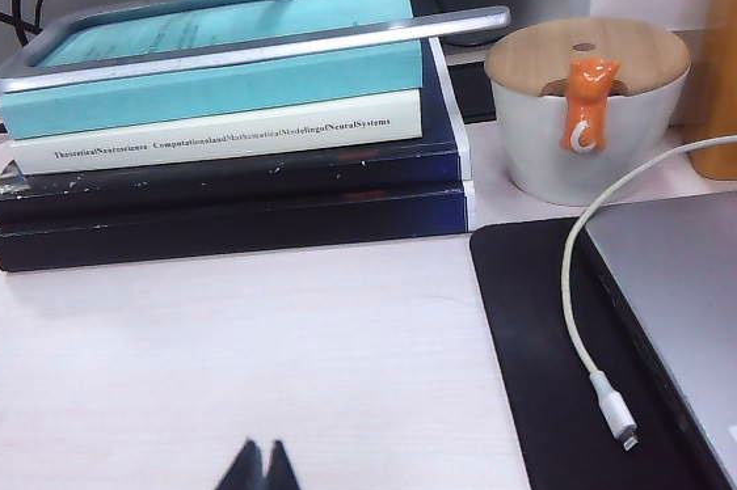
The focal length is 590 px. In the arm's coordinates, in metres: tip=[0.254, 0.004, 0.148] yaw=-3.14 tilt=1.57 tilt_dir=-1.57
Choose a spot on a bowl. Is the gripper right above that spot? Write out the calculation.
Bowl: at (586, 105)
Spot straight below the gripper: below the picture
Gap right in the picture ≈ 0.128 m
Gap up in the picture ≈ 0.222 m
Picture right, in the arm's axes = (cos(yaw), sin(yaw)) = (cos(-3.14), sin(-3.14)) = (-1.000, -0.002)
Picture up, in the arm's axes = (-sin(yaw), cos(yaw)) = (0.002, -1.000)
Move = gap right · picture right + gap up · picture up = 0.128 · (-1.000, -0.002) + 0.222 · (0.002, -1.000) = (-0.128, -0.222) m
Goal = tip + move = (0.254, 0.004) + (-0.128, -0.222) = (0.126, -0.218) m
Distance to move = √((-0.128)² + (-0.222)²) = 0.256 m
Lined up (within 0.02 m)? 0.256 ≥ 0.02, so no
